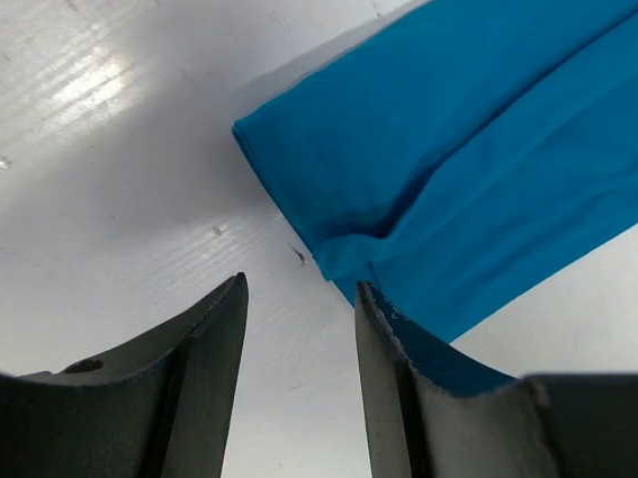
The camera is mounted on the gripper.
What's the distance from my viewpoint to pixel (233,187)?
~18.6cm

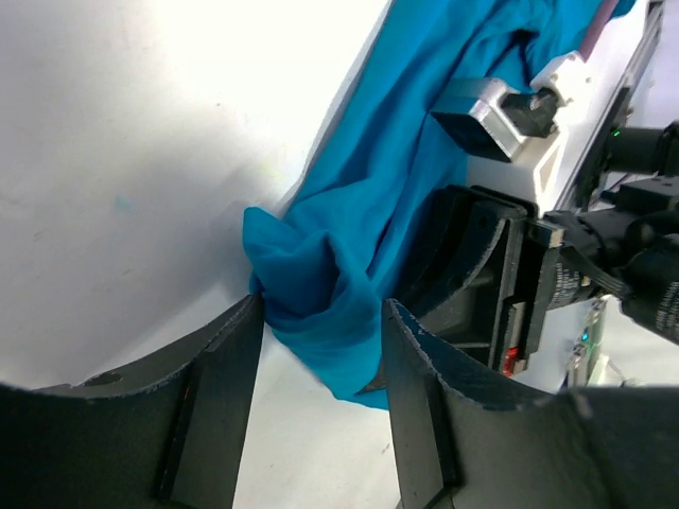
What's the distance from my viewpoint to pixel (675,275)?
~21.3cm

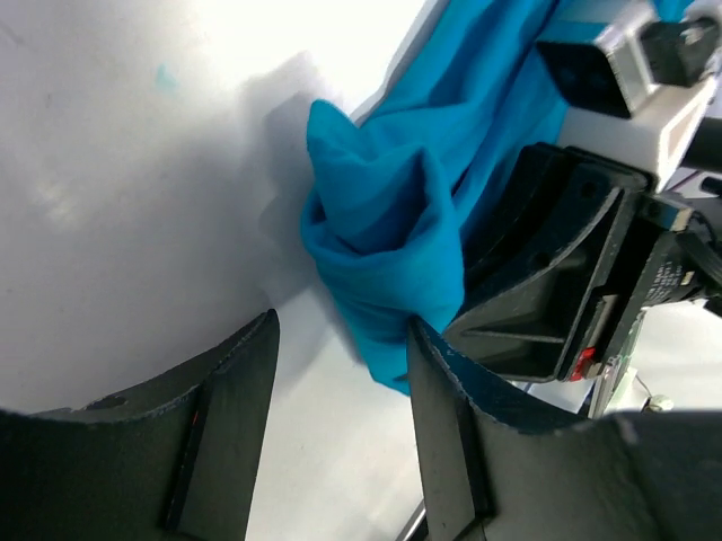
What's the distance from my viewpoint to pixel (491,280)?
~19.7cm

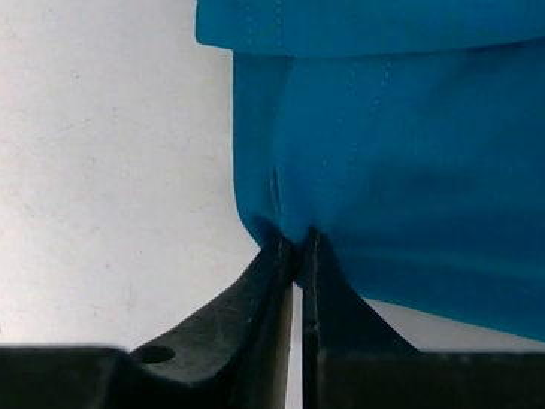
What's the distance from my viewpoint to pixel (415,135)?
~12.7cm

